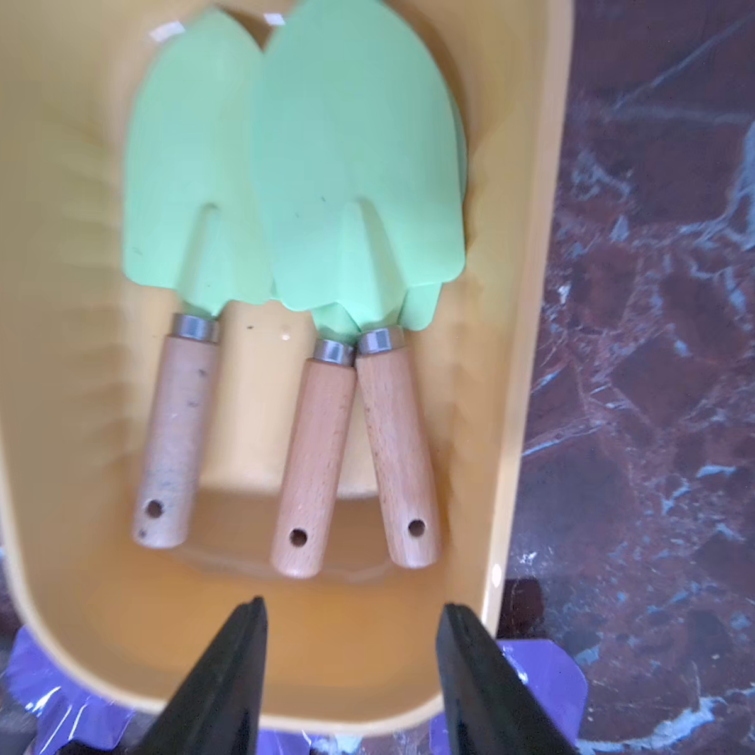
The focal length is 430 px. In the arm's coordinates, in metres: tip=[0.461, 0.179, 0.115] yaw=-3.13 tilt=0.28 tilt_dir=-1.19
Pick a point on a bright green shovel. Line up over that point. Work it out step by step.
Bright green shovel: pixel (194, 234)
Where the gripper would land: (371, 479)
Offset right in the image ≈ -0.073 m
Offset up in the image ≈ 0.088 m
Image right, in the arm's axes = (cos(yaw), sin(yaw)) = (cos(-3.13), sin(-3.13)) = (-1.000, -0.012)
Image up, in the arm's axes = (-sin(yaw), cos(yaw)) = (0.012, -1.000)
Move = offset right × image right + offset up × image up = -0.073 × (-1.000, -0.012) + 0.088 × (0.012, -1.000) = (0.074, -0.087) m
Target = tip + move = (0.461, 0.179) + (0.074, -0.087) = (0.535, 0.092) m
Length of the move = √(0.074² + (-0.087)²) = 0.114 m
Lined up to begin with (within 0.02 m)? 0.114 ≥ 0.02, so no
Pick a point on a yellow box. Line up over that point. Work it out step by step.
Yellow box: pixel (30, 69)
Where the gripper would land: (371, 479)
Offset right in the image ≈ -0.106 m
Offset up in the image ≈ 0.129 m
Image right, in the arm's axes = (cos(yaw), sin(yaw)) = (cos(-3.13), sin(-3.13)) = (-1.000, -0.012)
Image up, in the arm's axes = (-sin(yaw), cos(yaw)) = (0.012, -1.000)
Move = offset right × image right + offset up × image up = -0.106 × (-1.000, -0.012) + 0.129 × (0.012, -1.000) = (0.108, -0.128) m
Target = tip + move = (0.461, 0.179) + (0.108, -0.128) = (0.569, 0.051) m
Length of the move = √(0.108² + (-0.128)²) = 0.167 m
Lined up to begin with (within 0.02 m)? 0.167 ≥ 0.02, so no
